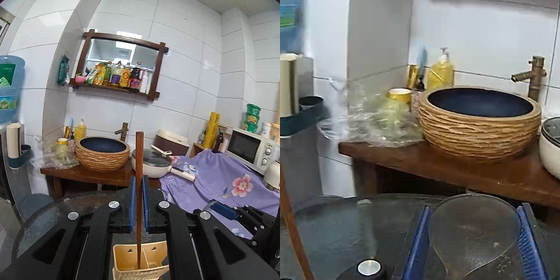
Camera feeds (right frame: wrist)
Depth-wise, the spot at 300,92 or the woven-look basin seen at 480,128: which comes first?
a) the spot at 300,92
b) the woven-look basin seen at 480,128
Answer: b) the woven-look basin seen at 480,128
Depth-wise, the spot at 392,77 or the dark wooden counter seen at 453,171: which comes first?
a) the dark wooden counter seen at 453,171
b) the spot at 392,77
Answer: a) the dark wooden counter seen at 453,171
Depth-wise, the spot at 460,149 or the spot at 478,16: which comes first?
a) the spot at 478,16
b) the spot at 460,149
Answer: b) the spot at 460,149
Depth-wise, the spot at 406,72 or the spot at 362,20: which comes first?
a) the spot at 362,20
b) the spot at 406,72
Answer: a) the spot at 362,20
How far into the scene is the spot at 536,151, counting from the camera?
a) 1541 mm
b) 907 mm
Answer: b) 907 mm
